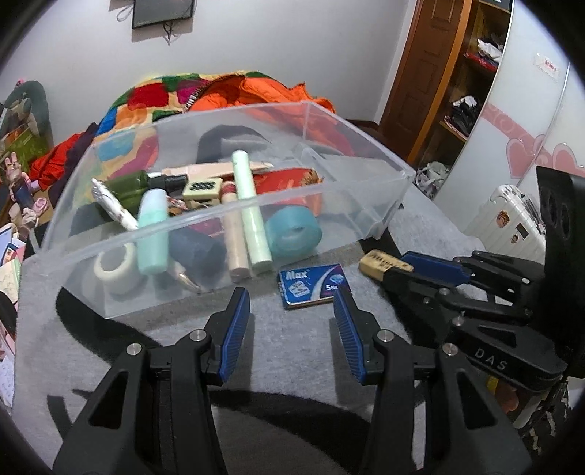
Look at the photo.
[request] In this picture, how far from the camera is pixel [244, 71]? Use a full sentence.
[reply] Relative to the camera, pixel [244, 71] sits at a depth of 75.1 cm.
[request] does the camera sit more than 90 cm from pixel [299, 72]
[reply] Yes.
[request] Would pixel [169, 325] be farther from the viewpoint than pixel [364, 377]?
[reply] Yes.
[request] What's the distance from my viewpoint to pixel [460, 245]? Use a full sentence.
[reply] The camera is separated from pixel [460, 245] by 21.2 cm.
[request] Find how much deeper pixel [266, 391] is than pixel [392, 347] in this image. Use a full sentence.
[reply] Relative to pixel [392, 347], pixel [266, 391] is further back by 3.9 cm.
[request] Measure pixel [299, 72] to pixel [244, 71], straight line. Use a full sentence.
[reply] Going straight from pixel [299, 72] to pixel [244, 71] covers 101.0 cm.
